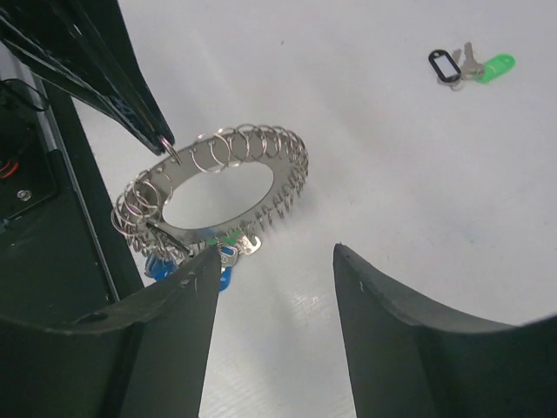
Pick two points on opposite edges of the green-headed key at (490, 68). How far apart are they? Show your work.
True span ≈ 4.9 cm
Opposite edges: (474, 78), (513, 57)
Span in pixels = √((513 - 474)² + (78 - 57)²) = 44 px
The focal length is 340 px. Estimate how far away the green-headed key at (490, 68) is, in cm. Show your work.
Depth = focal length × true span / span in pixels = 340 × 4.9 / 44 = 37.9 cm
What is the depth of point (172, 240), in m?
0.23
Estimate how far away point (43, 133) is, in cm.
42.2
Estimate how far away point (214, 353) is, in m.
0.32
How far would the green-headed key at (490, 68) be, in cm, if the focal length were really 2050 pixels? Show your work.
Depth = focal length × true span / span in pixels = 2050 × 4.9 / 44 = 228.3 cm
